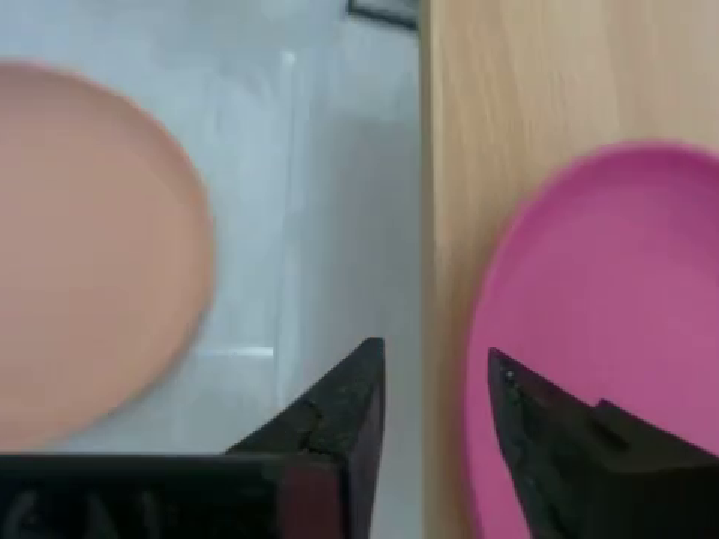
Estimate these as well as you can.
**Work out how far the spot at pixel x=11, y=342 is from the spot at pixel x=150, y=154. I need it in inches. Roughly is fine. Answer in JSON.**
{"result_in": 5}

**Work out how far the spot at pixel x=181, y=357 is from the spot at pixel x=98, y=436. I need it in inches. Roughly is fine. Answer in JSON.**
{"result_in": 2}

**Work out how far the spot at pixel x=677, y=187 is from the spot at pixel x=674, y=367. I need it in inches. Roughly is fine. Answer in JSON.**
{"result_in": 3}

